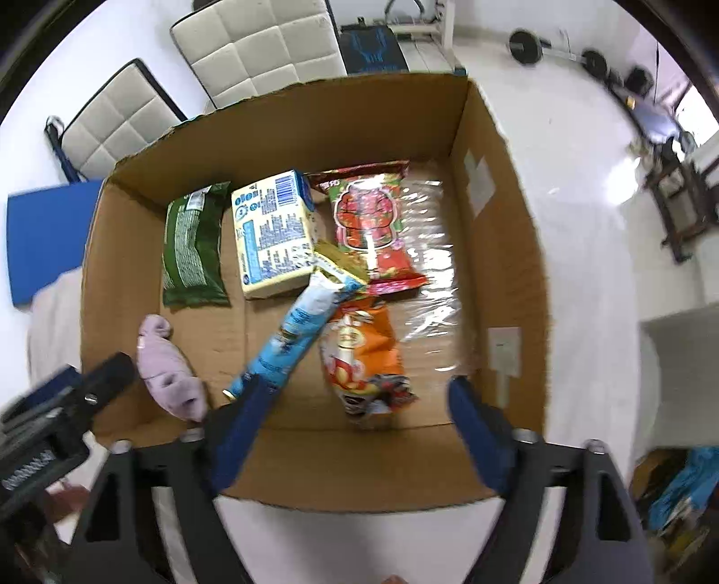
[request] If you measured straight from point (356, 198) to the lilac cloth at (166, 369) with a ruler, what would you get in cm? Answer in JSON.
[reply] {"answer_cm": 20.4}
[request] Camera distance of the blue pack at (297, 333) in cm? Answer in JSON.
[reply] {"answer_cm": 17.4}
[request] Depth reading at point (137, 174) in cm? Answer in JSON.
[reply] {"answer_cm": 16.9}
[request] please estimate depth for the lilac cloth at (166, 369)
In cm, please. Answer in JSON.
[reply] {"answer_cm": 18.7}
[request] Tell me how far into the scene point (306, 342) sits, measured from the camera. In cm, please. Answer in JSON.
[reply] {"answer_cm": 18.2}
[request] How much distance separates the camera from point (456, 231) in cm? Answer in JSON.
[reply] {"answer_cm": 20.8}
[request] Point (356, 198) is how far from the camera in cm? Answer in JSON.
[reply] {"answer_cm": 18.5}
